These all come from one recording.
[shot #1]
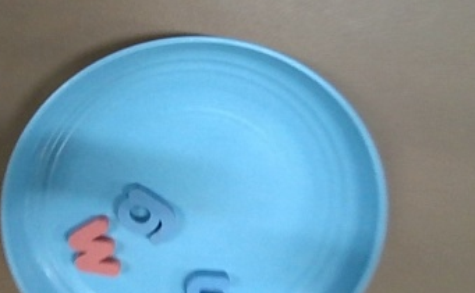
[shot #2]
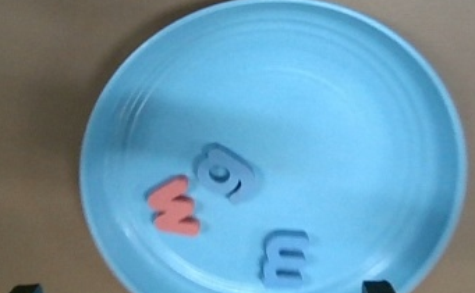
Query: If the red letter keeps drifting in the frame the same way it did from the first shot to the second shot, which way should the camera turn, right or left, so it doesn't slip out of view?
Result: right
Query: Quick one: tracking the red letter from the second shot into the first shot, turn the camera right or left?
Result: left
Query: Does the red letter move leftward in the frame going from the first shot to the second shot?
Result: no
